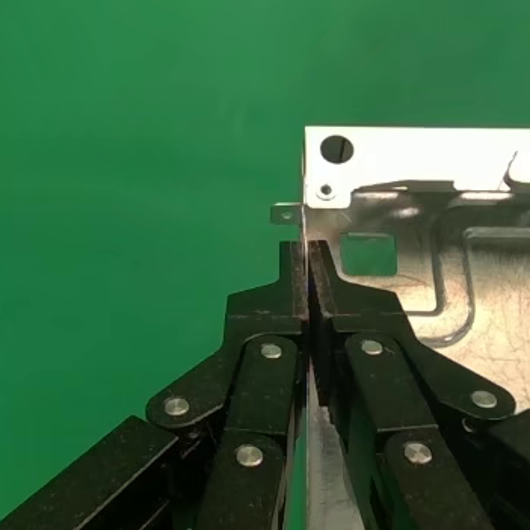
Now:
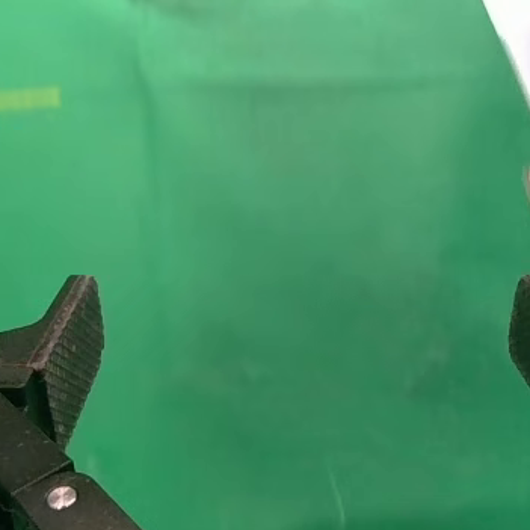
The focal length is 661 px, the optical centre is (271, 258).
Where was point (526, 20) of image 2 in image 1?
out of view
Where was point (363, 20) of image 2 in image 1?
out of view
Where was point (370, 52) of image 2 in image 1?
out of view
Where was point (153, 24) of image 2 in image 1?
out of view
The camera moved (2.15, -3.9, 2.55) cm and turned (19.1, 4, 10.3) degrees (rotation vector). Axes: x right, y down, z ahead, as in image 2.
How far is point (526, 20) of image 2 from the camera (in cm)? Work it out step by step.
Match in image 1: out of view, so can't triangulate
Estimated depth ≈ 44.4 cm
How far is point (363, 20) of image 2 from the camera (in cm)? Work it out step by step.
Match in image 1: out of view, so can't triangulate
Estimated depth ≈ 42.1 cm
